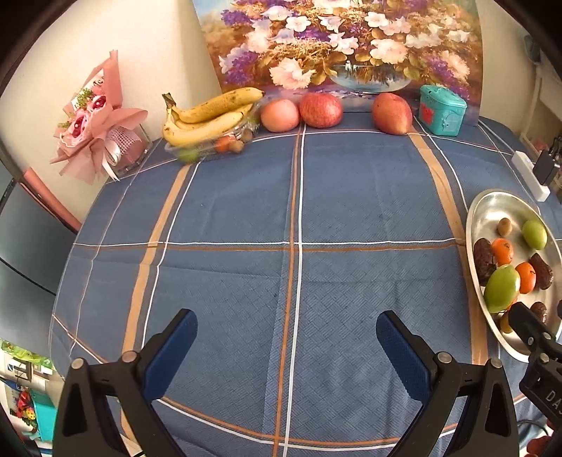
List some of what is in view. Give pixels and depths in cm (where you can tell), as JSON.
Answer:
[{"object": "pink bouquet", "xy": [95, 130]}, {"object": "flower painting", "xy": [337, 45]}, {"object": "teal toy box", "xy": [442, 109], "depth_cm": 24.7}]

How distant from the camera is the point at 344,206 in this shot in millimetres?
259

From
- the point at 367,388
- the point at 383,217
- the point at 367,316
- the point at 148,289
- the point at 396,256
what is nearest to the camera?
the point at 367,388

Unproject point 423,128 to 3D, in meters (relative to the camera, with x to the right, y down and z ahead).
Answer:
(0.276, -0.235, 0.315)

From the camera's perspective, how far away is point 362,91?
0.332 meters

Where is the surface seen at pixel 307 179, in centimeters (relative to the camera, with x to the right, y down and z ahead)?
(3.2, -9.4, 29.3)

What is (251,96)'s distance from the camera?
0.309 m

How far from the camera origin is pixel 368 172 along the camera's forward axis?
0.902 ft

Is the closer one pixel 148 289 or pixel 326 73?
pixel 148 289

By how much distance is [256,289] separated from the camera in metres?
0.231

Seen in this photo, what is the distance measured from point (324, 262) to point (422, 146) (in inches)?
10.62

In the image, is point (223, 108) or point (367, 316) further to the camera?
point (223, 108)

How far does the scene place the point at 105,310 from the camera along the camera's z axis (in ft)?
0.849

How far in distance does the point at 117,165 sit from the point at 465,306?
2.666ft

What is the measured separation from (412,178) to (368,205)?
0.085 m

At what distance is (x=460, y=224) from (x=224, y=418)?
356 mm

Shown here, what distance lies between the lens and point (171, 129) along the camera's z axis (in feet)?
1.107

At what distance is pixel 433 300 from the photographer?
181 millimetres
